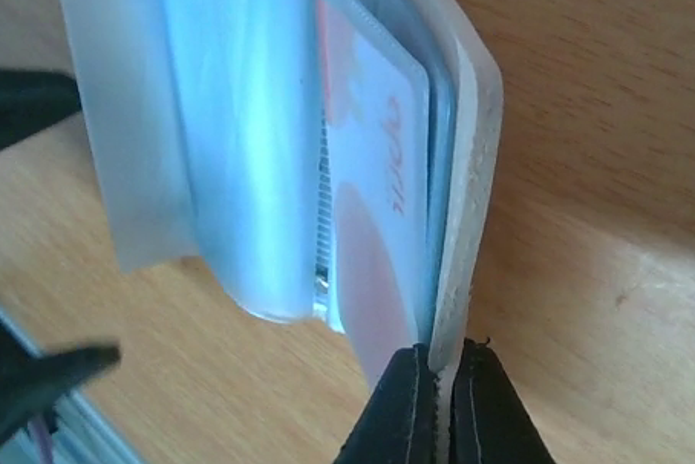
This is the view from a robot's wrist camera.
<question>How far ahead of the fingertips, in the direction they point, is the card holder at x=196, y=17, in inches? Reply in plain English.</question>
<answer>Along the tool axis, the card holder at x=196, y=17 sits beyond the tool tip by 2.8 inches.</answer>
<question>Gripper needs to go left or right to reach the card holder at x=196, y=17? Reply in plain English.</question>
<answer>From the hand's current position, the card holder at x=196, y=17 is to the left.</answer>
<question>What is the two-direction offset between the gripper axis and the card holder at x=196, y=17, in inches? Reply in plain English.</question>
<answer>In the end effector's frame, pointing the fingers straight at the card holder at x=196, y=17 calls for a shift of 2.3 inches left and 1.6 inches up.</answer>
